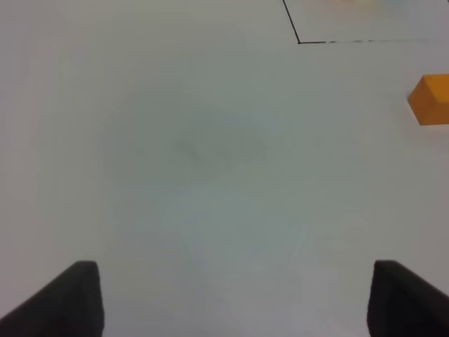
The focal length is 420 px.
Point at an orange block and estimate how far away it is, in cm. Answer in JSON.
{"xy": [429, 98], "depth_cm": 43.3}
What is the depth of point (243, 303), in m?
0.32
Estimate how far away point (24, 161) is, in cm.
37.8
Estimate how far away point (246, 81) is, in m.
0.47
